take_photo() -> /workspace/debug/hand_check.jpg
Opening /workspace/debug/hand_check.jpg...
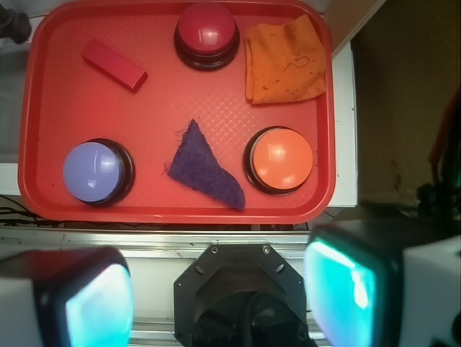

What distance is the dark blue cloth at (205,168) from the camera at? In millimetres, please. Roughly 283 mm from the viewpoint.
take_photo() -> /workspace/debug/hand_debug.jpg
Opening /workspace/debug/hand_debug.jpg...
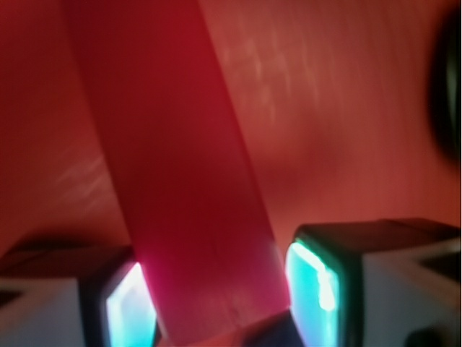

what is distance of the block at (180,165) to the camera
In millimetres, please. Looks like 71 mm.
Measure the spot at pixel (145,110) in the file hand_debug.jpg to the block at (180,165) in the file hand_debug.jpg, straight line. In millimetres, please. It comes to 20 mm.
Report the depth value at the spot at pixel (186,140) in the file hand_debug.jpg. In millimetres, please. Around 71 mm.
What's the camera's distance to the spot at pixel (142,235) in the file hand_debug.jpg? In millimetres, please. The camera is 72 mm from the spot at pixel (142,235) in the file hand_debug.jpg.
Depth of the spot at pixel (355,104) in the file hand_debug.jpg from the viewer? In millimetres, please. I'd say 86 mm.
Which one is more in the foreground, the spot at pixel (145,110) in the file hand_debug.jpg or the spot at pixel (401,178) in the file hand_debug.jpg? The spot at pixel (145,110) in the file hand_debug.jpg, I think.
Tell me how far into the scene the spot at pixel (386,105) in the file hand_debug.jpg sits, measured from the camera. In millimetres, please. 86 mm or so.
